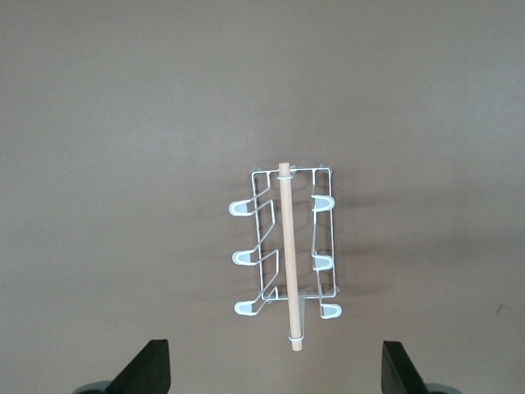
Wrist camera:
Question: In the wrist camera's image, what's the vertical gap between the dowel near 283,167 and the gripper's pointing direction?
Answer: The vertical component of the dowel near 283,167's offset from the gripper axis, in the wrist image, is 11.0 cm up.

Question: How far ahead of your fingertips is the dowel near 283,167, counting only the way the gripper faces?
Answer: Projected onto the approach axis, the distance from the fingertips to the dowel near 283,167 comes to 28.7 cm.

